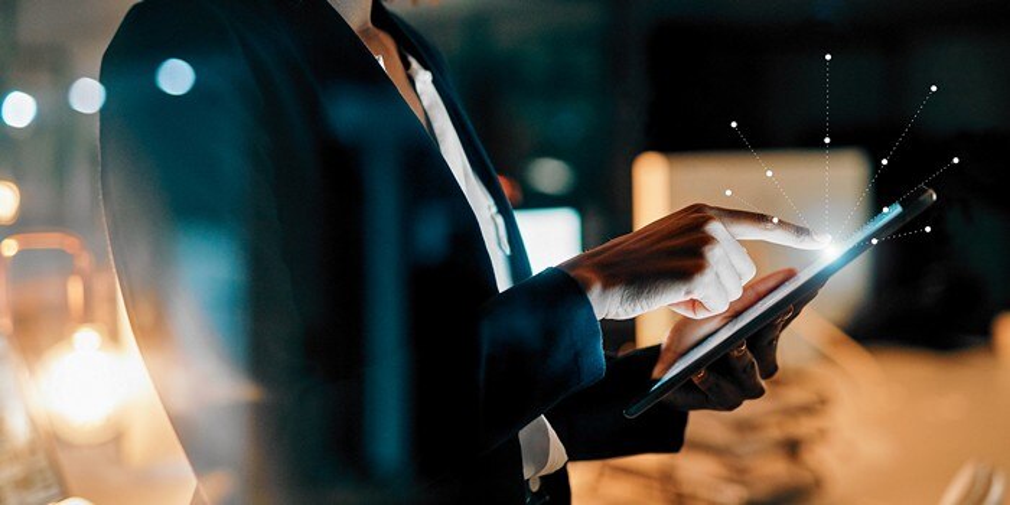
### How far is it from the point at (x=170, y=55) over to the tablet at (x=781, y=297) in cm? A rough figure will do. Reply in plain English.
Straight-line distance, the point at (x=170, y=55) to the tablet at (x=781, y=297): 40 centimeters.

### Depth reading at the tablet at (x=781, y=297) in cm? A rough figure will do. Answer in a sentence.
The tablet at (x=781, y=297) appears at a camera distance of 83 centimeters.

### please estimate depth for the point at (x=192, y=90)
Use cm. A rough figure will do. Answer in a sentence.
Relative to the camera, the point at (x=192, y=90) sits at a depth of 74 centimeters.

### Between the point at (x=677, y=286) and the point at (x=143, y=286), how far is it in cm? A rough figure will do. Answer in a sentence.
The distance separating the point at (x=143, y=286) and the point at (x=677, y=286) is roughly 31 centimeters.

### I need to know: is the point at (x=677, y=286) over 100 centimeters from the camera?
nope

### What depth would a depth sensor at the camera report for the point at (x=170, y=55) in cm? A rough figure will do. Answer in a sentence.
Seen from the camera, the point at (x=170, y=55) lies at a depth of 75 centimeters.

